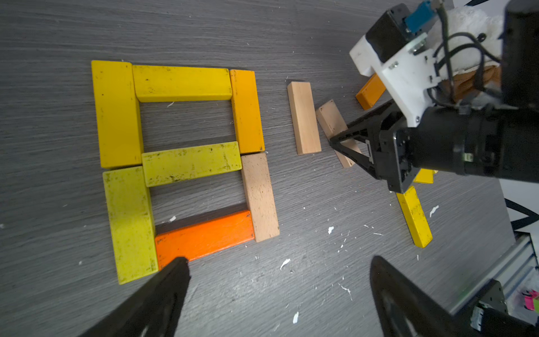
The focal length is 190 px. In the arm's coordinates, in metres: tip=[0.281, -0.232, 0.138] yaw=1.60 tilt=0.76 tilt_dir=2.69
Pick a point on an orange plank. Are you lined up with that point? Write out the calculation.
Orange plank: pixel (206, 238)
Going straight down, the gripper lands at: (232, 234)
Error right in the picture ≈ -0.024 m
Error up in the picture ≈ -0.001 m
Picture right, in the arm's axes = (cos(yaw), sin(yaw)) = (cos(1.60), sin(1.60)) = (-0.029, 1.000)
Picture up, in the arm's axes = (-sin(yaw), cos(yaw)) = (-1.000, -0.029)
Move = error right × picture right + error up × picture up = -0.024 × (-0.029, 1.000) + (-0.001) × (-1.000, -0.029) = (0.002, -0.024) m
Target = tip + move = (0.281, -0.232) + (0.002, -0.024) = (0.283, -0.256) m
Distance to move = √(0.002² + (-0.024)²) = 0.024 m
Lined up (within 0.02 m)? 0.024 ≥ 0.02, so no
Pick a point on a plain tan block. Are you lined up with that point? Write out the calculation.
Plain tan block: pixel (300, 95)
Going straight down, the gripper lands at: (232, 234)
Error right in the picture ≈ 0.082 m
Error up in the picture ≈ 0.158 m
Picture right, in the arm's axes = (cos(yaw), sin(yaw)) = (cos(1.60), sin(1.60)) = (-0.029, 1.000)
Picture up, in the arm's axes = (-sin(yaw), cos(yaw)) = (-1.000, -0.029)
Move = error right × picture right + error up × picture up = 0.082 × (-0.029, 1.000) + 0.158 × (-1.000, -0.029) = (-0.160, 0.077) m
Target = tip + move = (0.281, -0.232) + (-0.160, 0.077) = (0.121, -0.155) m
Distance to move = √((-0.160)² + 0.077²) = 0.178 m
Lined up (within 0.02 m)? 0.178 ≥ 0.02, so no
